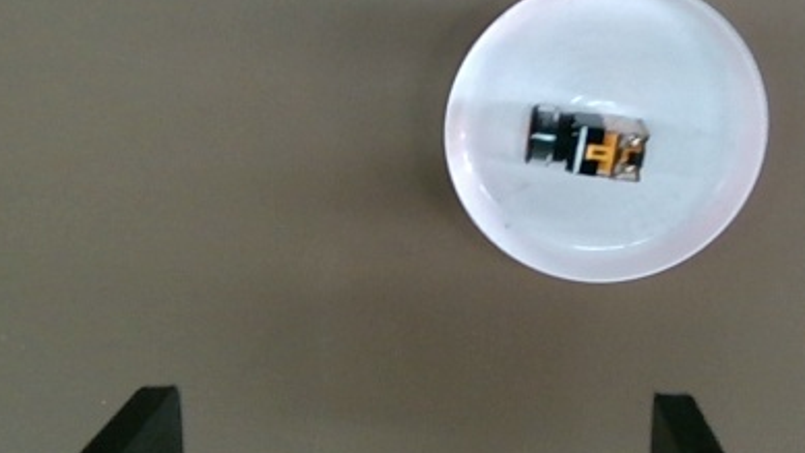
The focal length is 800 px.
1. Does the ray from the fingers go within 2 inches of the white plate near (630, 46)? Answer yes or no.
No.
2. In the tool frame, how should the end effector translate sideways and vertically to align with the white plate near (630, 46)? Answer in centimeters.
Right: 10.2 centimeters; up: 6.8 centimeters.
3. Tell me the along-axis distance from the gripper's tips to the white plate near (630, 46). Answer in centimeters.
30.7 centimeters.
